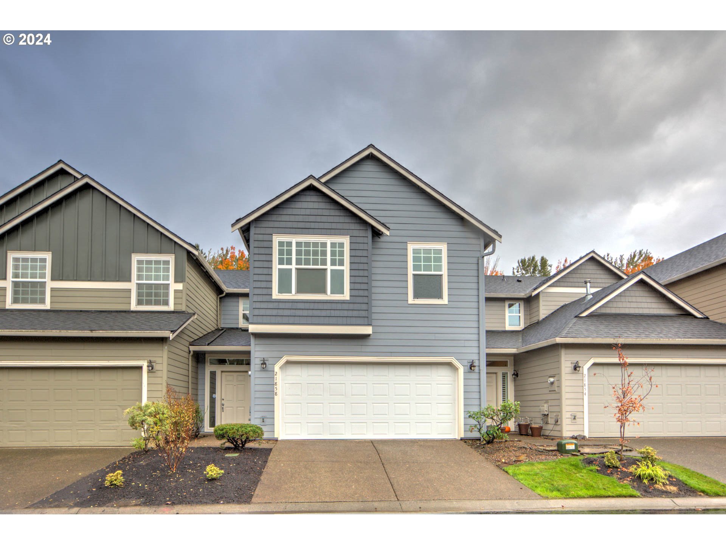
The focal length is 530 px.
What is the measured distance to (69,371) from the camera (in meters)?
13.6

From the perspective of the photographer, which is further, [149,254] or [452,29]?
[149,254]

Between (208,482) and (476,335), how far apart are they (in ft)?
26.6

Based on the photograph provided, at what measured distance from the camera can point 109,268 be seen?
49.6 ft

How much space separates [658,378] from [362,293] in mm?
8727

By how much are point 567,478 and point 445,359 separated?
16.5 ft

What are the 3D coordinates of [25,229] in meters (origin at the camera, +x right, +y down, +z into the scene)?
(-9.66, -1.22, 15.03)

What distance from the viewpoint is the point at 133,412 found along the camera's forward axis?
39.5 feet

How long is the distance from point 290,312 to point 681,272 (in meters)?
14.7

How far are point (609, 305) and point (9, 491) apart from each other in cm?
1590

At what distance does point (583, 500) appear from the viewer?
8.45 m

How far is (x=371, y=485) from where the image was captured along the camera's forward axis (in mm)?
9117

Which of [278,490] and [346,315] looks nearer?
[278,490]

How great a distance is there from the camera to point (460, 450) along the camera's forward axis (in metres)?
12.3

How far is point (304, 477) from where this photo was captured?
9.62 meters

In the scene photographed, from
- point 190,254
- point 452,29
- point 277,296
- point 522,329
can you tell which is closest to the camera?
point 452,29

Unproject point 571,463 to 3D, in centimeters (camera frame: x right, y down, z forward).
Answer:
(408, 375, 1032)

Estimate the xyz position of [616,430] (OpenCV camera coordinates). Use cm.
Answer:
(695, 433, 1439)

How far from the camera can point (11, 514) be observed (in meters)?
7.52

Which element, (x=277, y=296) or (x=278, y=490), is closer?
(x=278, y=490)

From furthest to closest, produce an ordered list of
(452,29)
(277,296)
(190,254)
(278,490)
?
(190,254) > (277,296) > (452,29) > (278,490)

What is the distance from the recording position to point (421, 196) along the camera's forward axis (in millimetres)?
14922

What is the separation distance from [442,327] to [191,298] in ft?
25.3
